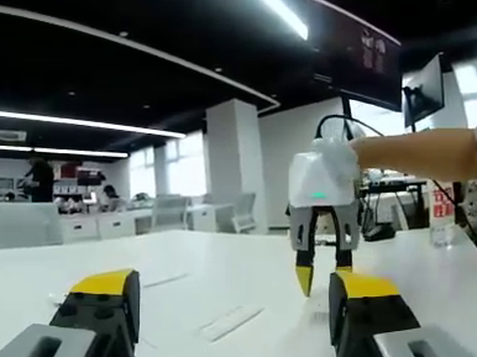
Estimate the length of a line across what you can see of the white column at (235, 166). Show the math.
Real span: about 102.7 cm
Edge pixels: (209, 169), (262, 165)
Span in the image = sqrt((262 - 209)^2 + (169 - 165)^2) = 53 px
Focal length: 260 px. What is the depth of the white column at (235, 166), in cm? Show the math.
Distance = focal length * real span / span in the image = 260 * 102.7 / 53 = 503.8 cm
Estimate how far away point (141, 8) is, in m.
2.286
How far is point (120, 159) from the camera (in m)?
6.061
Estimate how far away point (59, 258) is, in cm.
62.7
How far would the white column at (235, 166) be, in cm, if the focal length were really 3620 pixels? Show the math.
Distance = focal length * real span / span in the image = 3620 * 102.7 / 53 = 7014.6 cm
